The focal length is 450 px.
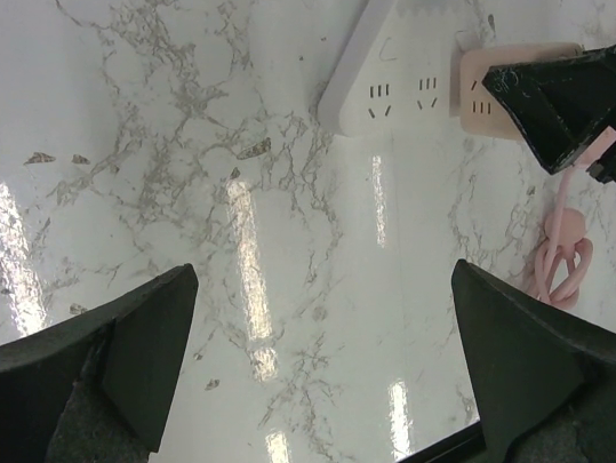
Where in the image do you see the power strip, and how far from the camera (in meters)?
(396, 77), 0.300 meters

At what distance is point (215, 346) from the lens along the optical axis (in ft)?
1.05

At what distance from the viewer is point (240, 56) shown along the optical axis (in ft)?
0.95

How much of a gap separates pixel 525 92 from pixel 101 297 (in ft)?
0.94

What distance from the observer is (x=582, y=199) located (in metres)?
0.46

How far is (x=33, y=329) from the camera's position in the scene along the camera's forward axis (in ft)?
0.88

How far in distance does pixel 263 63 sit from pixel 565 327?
0.26m

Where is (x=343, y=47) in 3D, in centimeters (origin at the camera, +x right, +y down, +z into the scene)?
(2.6, -13.3, 31.9)

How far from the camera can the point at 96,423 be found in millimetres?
89

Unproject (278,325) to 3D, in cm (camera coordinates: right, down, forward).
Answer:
(-2.2, 7.0, 33.7)

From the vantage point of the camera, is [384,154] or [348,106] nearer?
[348,106]

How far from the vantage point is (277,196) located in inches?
12.53

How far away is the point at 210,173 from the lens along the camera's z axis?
29.6 centimetres

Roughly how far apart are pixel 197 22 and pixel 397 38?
12.8cm

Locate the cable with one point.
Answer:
[574,280]

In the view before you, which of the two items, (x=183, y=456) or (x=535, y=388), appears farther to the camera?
(x=183, y=456)

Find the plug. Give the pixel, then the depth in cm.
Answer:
[493, 105], 28.4 cm

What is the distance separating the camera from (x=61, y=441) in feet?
0.26

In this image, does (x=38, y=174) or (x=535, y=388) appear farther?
(x=38, y=174)

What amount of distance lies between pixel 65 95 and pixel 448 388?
39.3 centimetres
